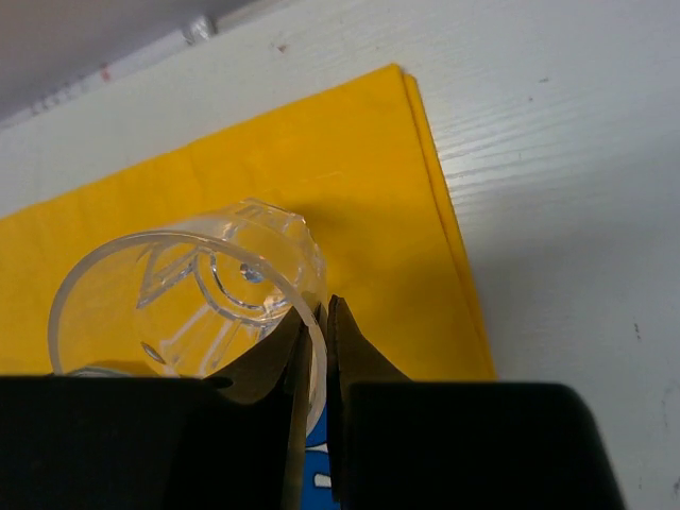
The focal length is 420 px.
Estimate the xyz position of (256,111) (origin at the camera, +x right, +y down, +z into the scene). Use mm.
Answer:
(-50, -90, 249)

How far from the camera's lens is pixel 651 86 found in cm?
18.8

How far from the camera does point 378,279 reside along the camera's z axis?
0.24 m

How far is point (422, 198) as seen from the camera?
223 millimetres

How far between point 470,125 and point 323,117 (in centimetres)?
8.0

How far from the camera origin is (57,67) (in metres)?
0.28

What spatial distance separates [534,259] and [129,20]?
0.890 feet

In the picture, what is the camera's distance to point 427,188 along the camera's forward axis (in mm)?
222

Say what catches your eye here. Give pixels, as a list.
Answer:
- clear cup (192, 292)

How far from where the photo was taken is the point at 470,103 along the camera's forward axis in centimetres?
21.2

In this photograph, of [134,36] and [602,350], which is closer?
[602,350]

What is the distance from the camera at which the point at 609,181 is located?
19.7 cm

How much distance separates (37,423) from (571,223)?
0.22 meters

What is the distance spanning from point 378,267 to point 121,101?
8.19 inches

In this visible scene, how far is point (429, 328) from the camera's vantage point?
0.23 m

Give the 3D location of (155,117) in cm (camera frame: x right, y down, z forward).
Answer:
(-12.2, -9.5, 27.2)

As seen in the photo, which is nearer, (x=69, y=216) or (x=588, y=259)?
(x=588, y=259)

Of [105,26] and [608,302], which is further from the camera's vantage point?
[105,26]
